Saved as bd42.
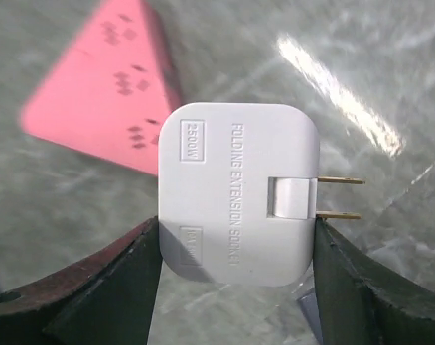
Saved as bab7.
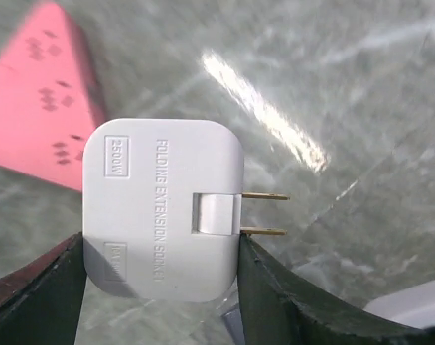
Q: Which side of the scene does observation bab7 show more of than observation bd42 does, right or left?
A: Right
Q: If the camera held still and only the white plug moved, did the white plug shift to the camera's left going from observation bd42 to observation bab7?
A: Yes
